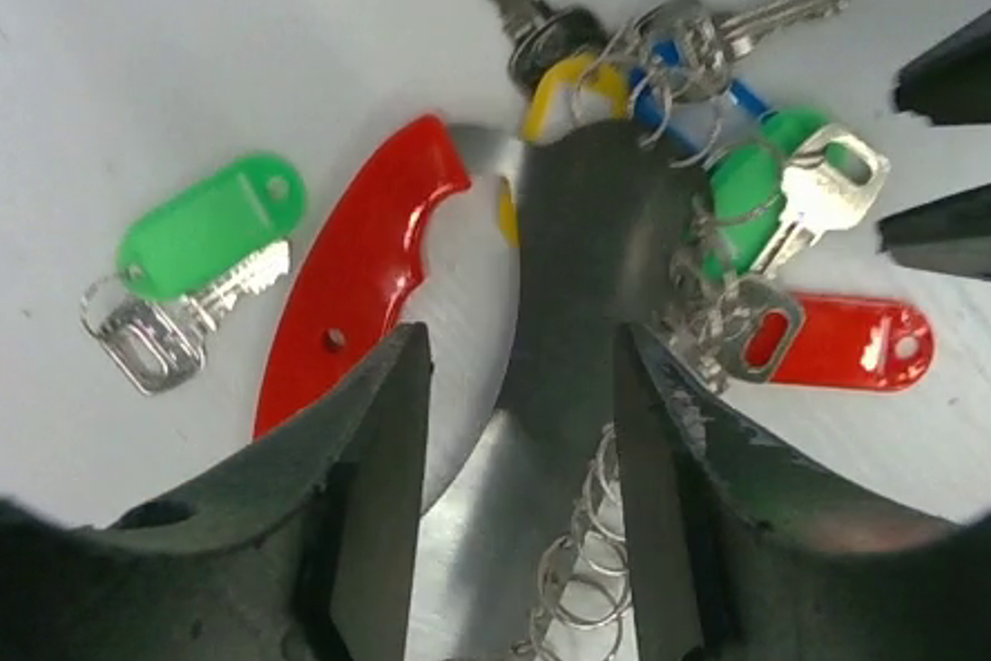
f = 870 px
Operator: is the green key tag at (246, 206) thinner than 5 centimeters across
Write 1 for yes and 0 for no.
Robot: 1
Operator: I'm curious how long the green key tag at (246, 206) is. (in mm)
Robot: 51 millimeters
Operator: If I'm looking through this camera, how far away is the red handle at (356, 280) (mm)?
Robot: 209 millimeters
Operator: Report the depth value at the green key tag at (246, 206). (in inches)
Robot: 8.2 inches
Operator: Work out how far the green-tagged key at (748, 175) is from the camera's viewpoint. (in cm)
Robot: 20.1 centimeters
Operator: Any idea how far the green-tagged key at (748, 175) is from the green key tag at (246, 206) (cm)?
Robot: 11.8 centimeters
